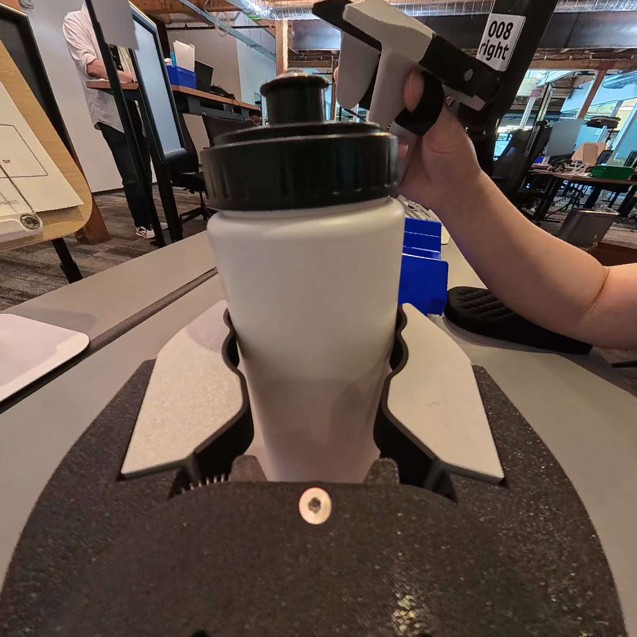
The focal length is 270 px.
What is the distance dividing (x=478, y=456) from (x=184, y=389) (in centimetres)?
7.8

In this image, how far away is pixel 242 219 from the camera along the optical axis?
74 millimetres

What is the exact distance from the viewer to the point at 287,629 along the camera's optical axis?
0.037 metres

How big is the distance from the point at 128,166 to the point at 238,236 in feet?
9.871

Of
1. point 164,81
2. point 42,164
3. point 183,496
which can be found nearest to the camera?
point 183,496

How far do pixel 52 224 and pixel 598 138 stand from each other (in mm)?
6199

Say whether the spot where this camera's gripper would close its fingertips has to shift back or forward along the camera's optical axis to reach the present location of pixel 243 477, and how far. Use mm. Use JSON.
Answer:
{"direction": "back", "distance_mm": 88}

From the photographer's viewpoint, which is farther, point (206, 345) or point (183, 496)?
point (206, 345)

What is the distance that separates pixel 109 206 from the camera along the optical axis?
3.714 metres

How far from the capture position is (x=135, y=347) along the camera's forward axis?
304 millimetres

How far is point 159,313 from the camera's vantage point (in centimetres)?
36.4

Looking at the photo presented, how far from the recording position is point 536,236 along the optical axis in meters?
0.278

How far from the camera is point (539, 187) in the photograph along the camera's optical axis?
3989 mm

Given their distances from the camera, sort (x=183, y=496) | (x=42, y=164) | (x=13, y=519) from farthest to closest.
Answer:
(x=42, y=164) > (x=13, y=519) > (x=183, y=496)

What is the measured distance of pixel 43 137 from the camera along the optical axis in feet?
0.800

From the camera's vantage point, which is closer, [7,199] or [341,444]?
[341,444]

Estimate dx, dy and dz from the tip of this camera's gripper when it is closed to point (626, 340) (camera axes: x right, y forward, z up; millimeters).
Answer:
(341, 151, -32)

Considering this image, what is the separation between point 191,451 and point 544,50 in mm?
7911

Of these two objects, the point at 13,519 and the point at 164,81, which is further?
the point at 164,81

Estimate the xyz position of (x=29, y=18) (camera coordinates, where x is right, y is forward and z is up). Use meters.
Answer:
(-3.355, 3.105, 3.482)

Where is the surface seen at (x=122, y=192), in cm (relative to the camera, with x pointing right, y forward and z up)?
(-334.0, 454.8, 214.3)

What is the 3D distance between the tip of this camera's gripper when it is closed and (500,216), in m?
0.238

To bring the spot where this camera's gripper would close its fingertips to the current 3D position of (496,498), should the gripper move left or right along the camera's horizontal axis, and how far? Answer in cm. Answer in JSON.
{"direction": "right", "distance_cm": 3.8}

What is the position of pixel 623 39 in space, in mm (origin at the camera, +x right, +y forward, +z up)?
(4424, 3875, 4048)

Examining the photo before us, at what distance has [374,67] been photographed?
227 millimetres

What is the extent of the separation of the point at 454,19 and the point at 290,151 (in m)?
6.505

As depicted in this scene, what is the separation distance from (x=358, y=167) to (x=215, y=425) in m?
0.074
